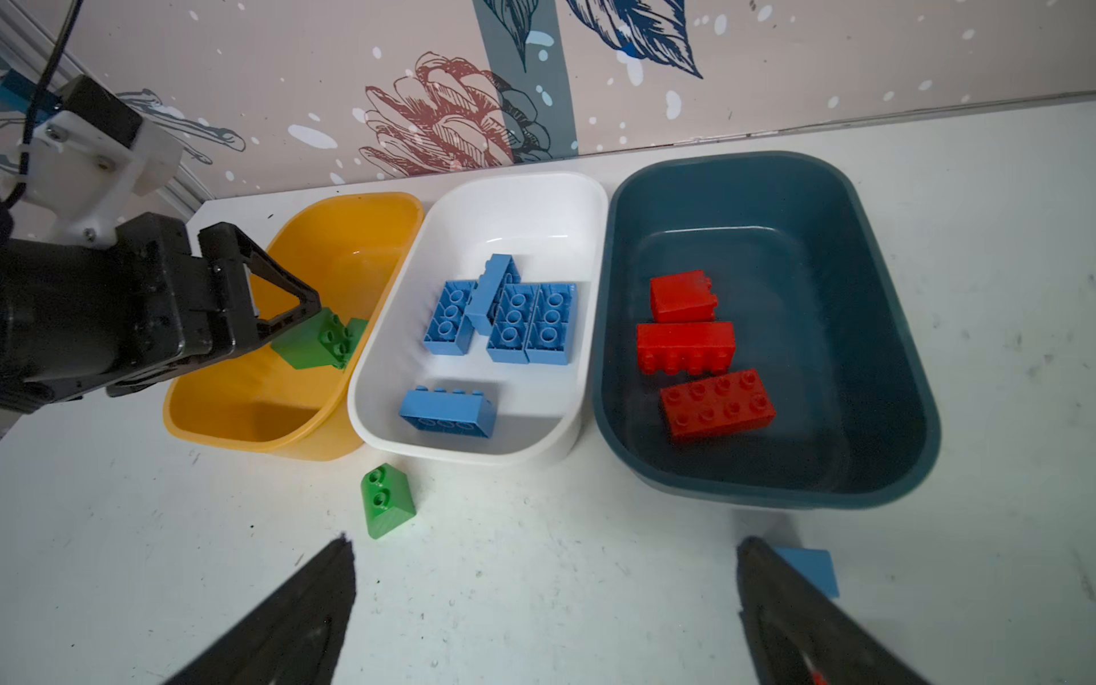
> If the photo is rotated 180 degrees, on which side of the red lego at [725, 405] does the green lego at [386, 491] appear, right or left? Answer in JSON.
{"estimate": "right"}
> To guide a person at the camera from the red lego at [725, 405] to the blue brick at [454, 412], do I say go left or right? Answer in JSON.
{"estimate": "left"}
